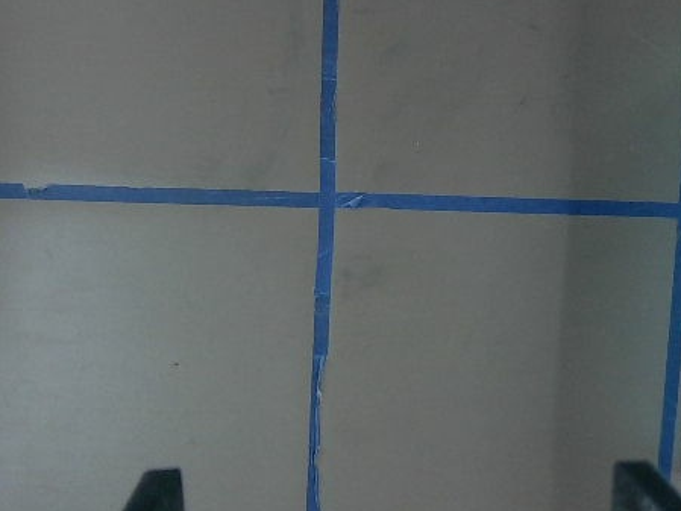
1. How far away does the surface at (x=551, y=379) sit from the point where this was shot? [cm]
47.4cm.
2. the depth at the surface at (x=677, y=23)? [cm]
44.3cm.
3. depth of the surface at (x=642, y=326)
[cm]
47.1cm.
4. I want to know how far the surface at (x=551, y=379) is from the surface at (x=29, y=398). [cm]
34.1cm.
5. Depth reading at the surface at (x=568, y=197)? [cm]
45.6cm.
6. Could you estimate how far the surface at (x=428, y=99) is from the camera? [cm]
44.2cm.
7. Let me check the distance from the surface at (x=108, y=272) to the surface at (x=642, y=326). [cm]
35.1cm.
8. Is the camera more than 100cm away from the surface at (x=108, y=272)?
No.
